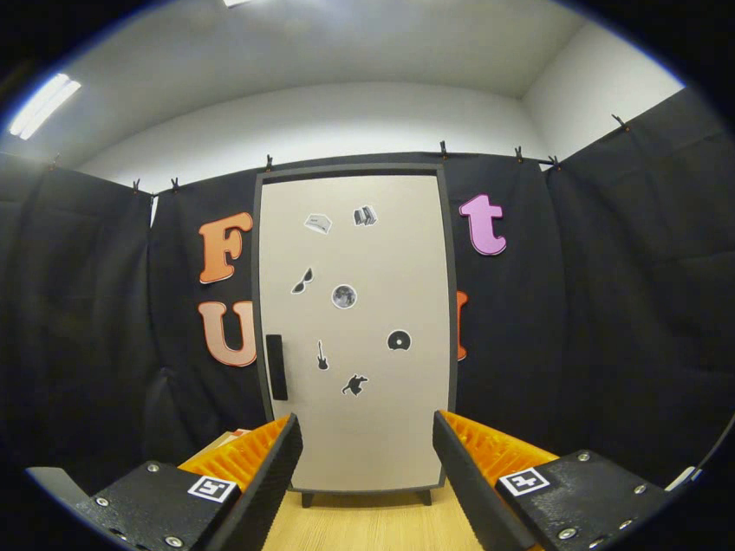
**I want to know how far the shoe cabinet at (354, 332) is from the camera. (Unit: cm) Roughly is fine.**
47 cm, roughly.

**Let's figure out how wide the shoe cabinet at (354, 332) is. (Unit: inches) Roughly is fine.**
roughly 14 in

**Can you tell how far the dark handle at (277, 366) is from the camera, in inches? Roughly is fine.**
18 in from the camera.

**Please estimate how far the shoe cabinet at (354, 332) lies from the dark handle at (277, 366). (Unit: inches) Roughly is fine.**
The distance is about 6 in.

